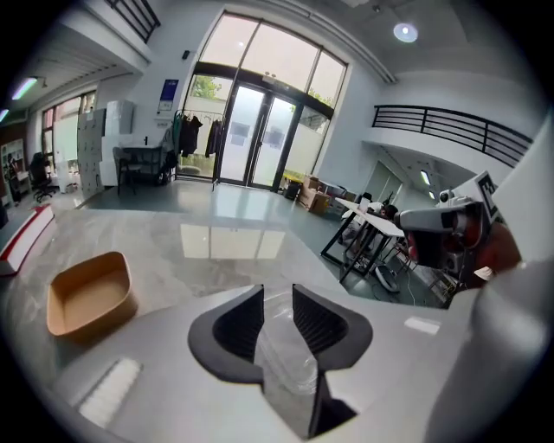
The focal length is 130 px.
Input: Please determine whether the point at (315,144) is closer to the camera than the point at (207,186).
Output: Nope.
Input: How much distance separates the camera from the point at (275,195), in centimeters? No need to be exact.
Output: 342
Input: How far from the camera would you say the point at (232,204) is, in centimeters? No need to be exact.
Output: 224
